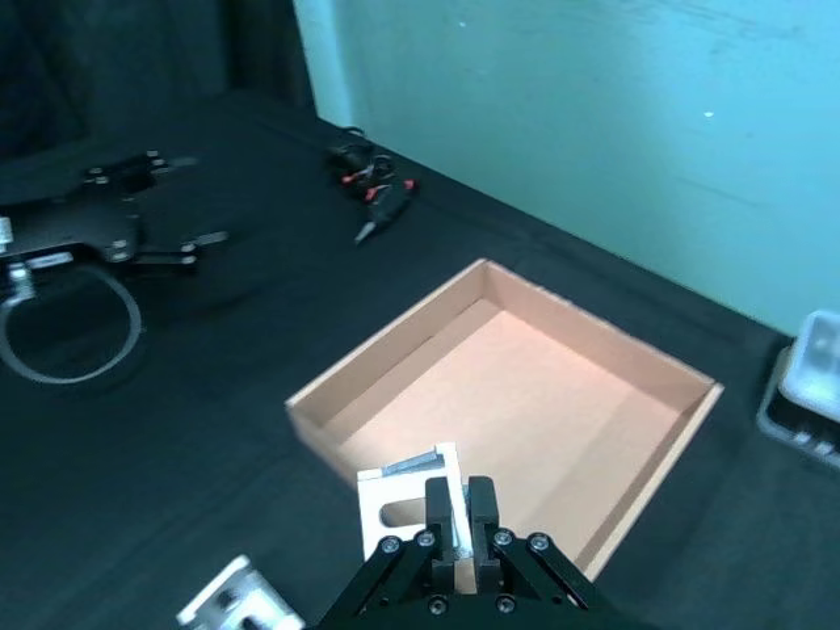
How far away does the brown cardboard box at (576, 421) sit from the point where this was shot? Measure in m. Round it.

0.36 m

